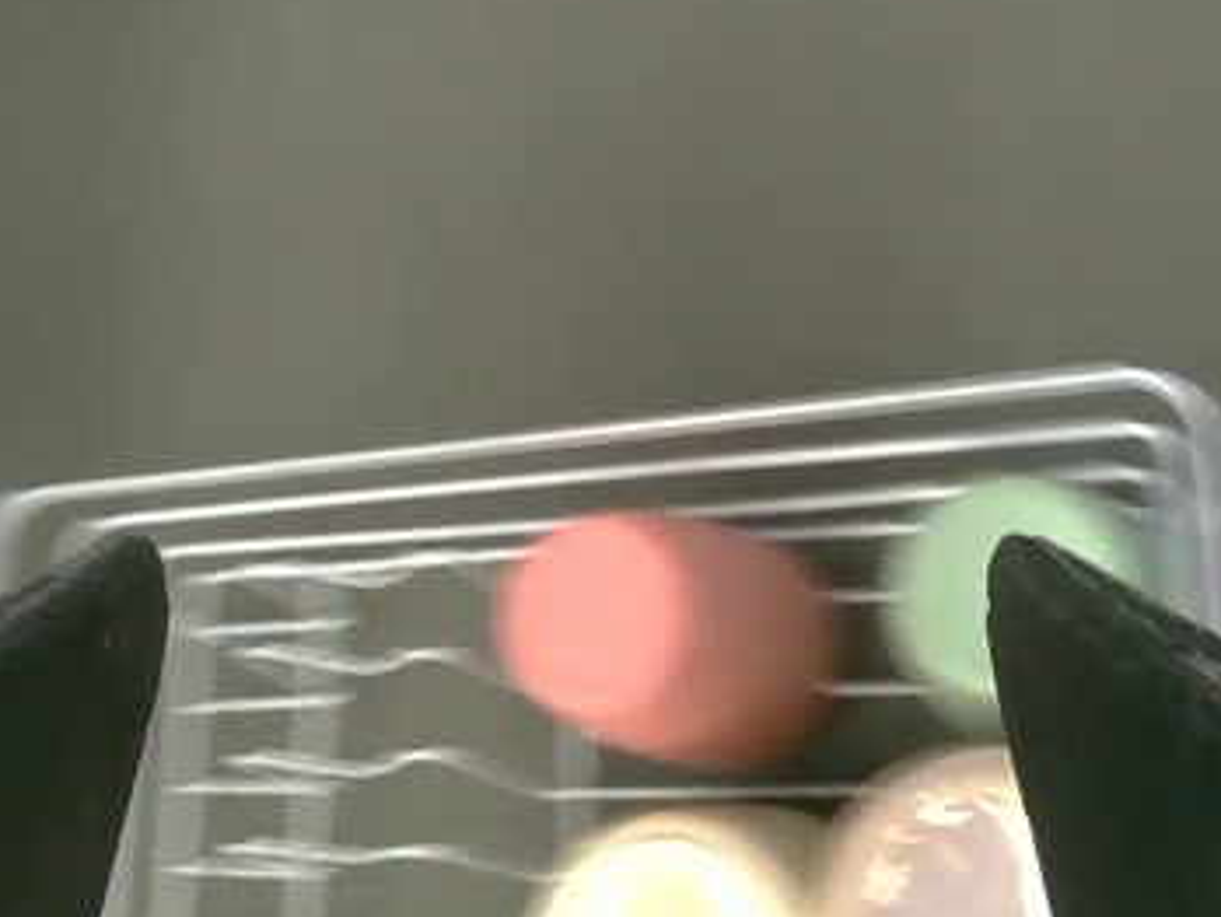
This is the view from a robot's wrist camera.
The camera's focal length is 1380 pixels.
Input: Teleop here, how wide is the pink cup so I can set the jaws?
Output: 6.6 cm
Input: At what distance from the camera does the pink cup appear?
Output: 35.4 cm
